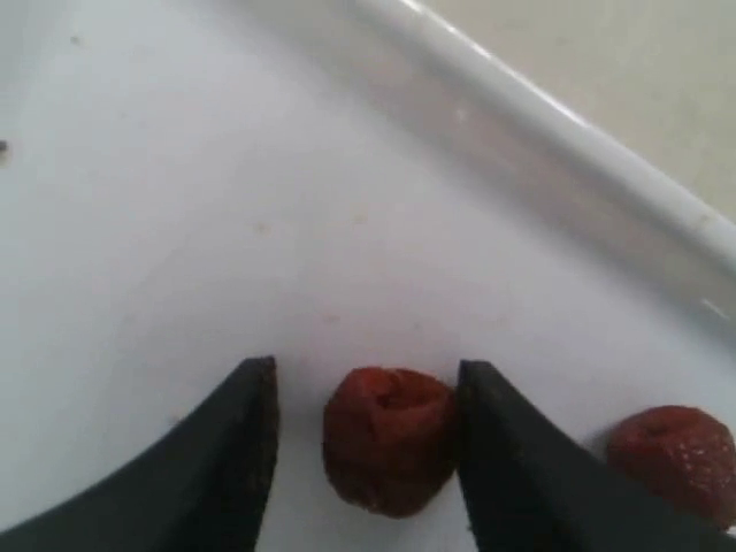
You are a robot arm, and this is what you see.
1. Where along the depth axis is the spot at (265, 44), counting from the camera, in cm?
The camera is separated from the spot at (265, 44) by 11.3 cm.
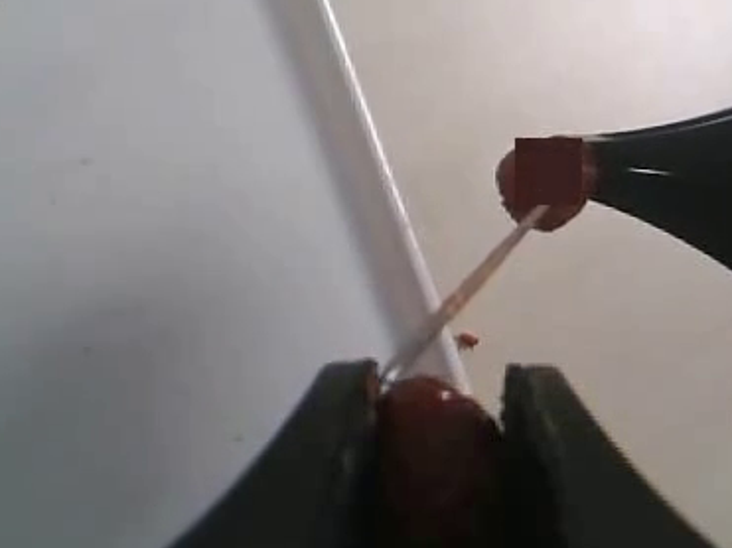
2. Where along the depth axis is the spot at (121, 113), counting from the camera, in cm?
The camera is separated from the spot at (121, 113) by 31.5 cm.
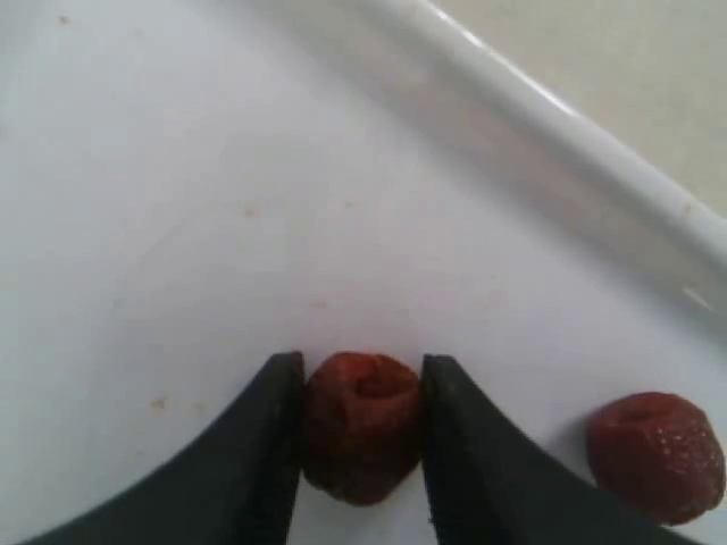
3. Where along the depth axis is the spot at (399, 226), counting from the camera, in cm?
The camera is separated from the spot at (399, 226) by 12.0 cm.
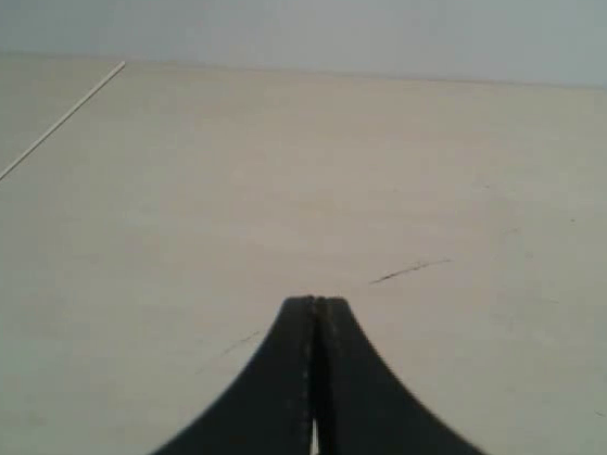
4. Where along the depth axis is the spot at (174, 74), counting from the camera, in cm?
The camera is separated from the spot at (174, 74) by 68.0 cm.
